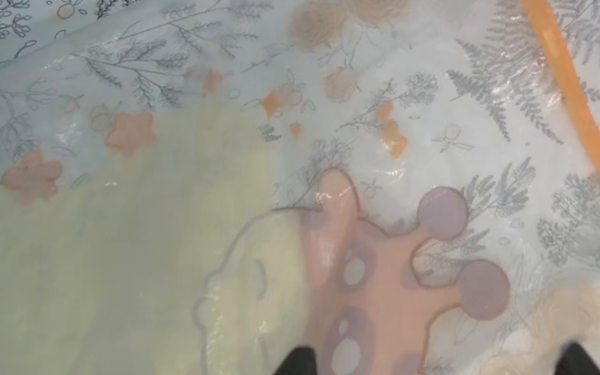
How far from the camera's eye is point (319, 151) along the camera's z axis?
0.254 metres

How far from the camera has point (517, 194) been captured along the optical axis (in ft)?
0.742

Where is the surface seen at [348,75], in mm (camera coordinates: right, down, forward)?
(27, -57, 257)

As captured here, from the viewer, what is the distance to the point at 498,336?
0.220 meters

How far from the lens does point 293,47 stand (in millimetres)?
268

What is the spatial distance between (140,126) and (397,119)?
0.446 feet

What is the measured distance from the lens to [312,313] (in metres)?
0.243

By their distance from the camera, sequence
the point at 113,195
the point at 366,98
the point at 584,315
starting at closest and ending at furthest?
the point at 584,315 < the point at 366,98 < the point at 113,195

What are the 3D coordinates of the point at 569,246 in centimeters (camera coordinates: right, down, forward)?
(13.2, 2.9, 21.7)

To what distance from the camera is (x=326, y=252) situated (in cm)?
24.6

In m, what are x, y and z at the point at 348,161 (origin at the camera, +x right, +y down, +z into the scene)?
(0.026, -0.013, 0.250)

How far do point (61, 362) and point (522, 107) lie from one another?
0.248 meters

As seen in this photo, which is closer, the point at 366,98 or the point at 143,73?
the point at 366,98

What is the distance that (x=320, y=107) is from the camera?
0.847ft

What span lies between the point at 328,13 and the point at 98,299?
0.573 feet

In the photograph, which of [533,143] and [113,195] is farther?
[113,195]

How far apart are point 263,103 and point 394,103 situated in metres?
0.070

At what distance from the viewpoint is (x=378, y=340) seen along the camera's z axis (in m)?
0.233

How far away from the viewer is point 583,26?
0.751 ft

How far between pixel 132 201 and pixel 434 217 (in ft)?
0.501

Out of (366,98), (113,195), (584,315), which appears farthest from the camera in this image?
(113,195)

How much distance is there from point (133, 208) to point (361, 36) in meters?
0.142

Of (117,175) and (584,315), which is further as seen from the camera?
(117,175)
